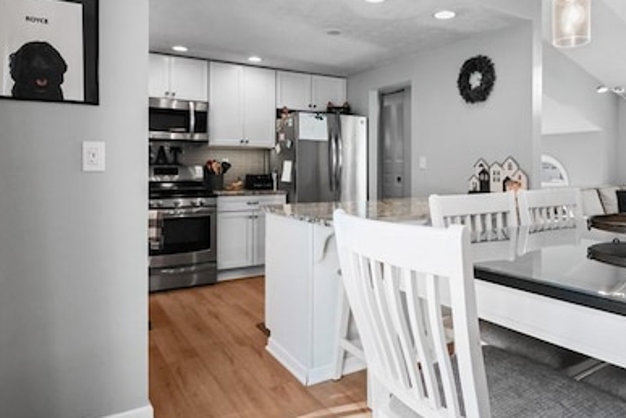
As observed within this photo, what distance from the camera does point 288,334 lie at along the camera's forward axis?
106 inches

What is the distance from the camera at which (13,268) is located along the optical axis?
1905mm

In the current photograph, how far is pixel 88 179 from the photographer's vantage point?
6.49ft

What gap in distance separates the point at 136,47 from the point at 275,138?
3.07 m

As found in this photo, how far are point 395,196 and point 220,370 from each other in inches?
113

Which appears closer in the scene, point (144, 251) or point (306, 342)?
point (144, 251)

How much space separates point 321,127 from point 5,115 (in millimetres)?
3157

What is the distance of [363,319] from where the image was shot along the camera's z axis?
1.18 metres

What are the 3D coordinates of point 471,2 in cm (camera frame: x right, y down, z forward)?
(102, -133, 282)

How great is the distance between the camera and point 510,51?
3.28 m

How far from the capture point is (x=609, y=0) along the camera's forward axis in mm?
4587

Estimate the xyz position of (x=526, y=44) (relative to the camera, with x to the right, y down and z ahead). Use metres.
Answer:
(1.56, -1.20, 3.17)

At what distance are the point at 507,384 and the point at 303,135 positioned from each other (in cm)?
374

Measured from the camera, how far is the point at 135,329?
2125mm

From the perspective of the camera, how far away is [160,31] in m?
3.83

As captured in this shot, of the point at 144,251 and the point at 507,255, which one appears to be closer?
the point at 507,255

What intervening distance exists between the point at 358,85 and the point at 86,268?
382 cm

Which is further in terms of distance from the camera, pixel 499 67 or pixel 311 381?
pixel 499 67

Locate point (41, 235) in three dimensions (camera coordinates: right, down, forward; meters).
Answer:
(-0.99, 0.08, 1.93)

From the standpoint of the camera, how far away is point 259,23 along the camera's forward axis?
3472mm

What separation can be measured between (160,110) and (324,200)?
1.75 m

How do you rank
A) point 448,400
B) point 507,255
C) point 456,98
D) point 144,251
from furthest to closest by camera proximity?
point 456,98 → point 144,251 → point 507,255 → point 448,400

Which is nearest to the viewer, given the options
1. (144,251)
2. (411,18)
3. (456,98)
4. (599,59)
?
(144,251)
